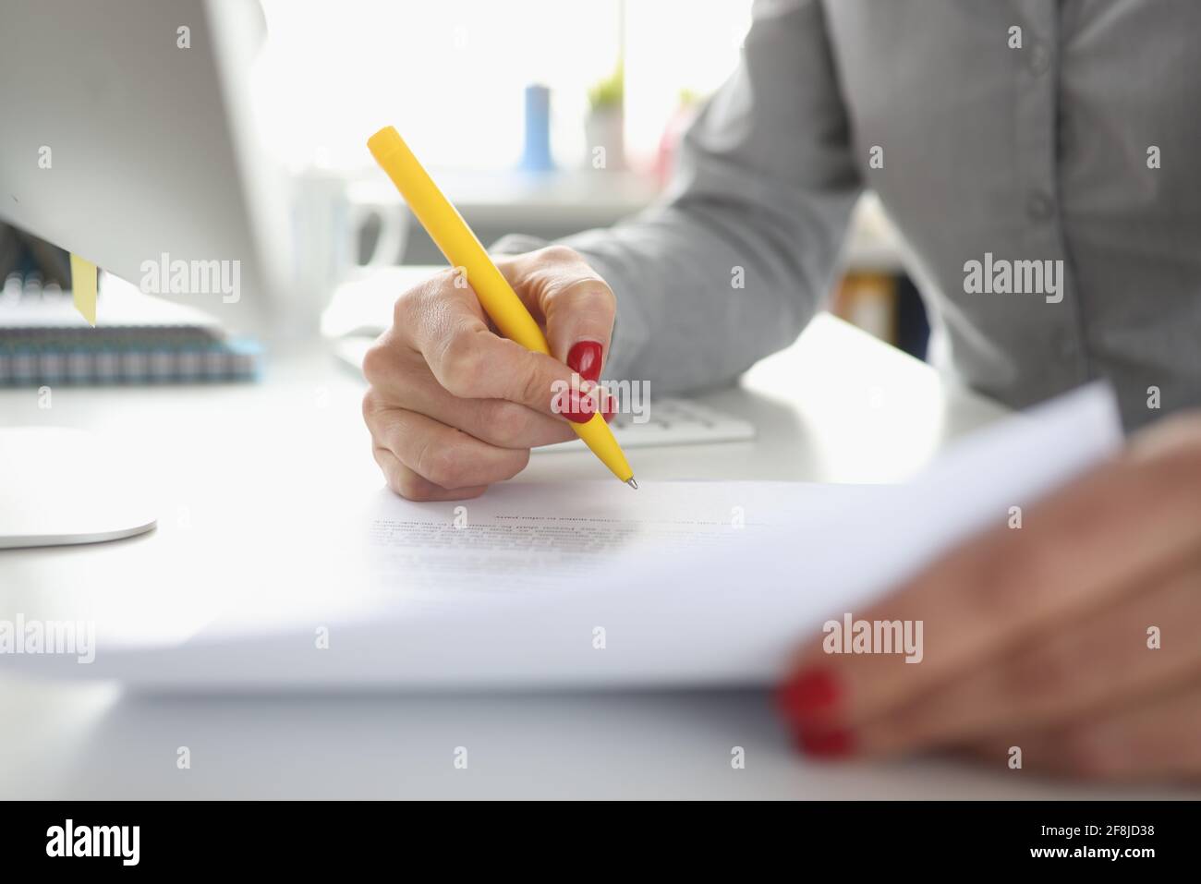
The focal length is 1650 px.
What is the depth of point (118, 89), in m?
0.52
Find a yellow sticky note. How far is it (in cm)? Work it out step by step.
Pixel: (84, 287)
Endpoints: (77, 255), (92, 327)
Span in pixels = √((92 - 77)² + (327 - 255)²) = 74 px
Real span ≈ 2.7 cm
Distance from the camera = focal length · real span / span in pixels = 1650 · 2.7 / 74 = 60.2 cm
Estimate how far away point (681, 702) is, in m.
0.44
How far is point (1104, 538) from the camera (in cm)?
39.0
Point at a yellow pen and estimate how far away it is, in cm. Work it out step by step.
Pixel: (479, 274)
Endpoints: (379, 133), (635, 487)
Span in pixels = √((635 - 379)² + (487 - 133)²) = 437 px
Real span ≈ 15.0 cm
Distance from the camera = focal length · real span / span in pixels = 1650 · 15.0 / 437 = 56.6 cm
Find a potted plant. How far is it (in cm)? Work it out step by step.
Pixel: (607, 123)
Endpoints: (601, 169), (619, 60)
Span in pixels = √((619 - 601)² + (169 - 60)²) = 110 px
Real span ≈ 14.6 cm
Distance from the camera = focal length · real span / span in pixels = 1650 · 14.6 / 110 = 219.0 cm
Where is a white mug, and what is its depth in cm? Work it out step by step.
Pixel: (337, 236)
Endpoints: (295, 323), (367, 181)
Span in pixels = √((367 - 295)² + (323 - 181)²) = 159 px
Real span ≈ 8.8 cm
Distance from the camera = focal length · real span / span in pixels = 1650 · 8.8 / 159 = 91.3 cm
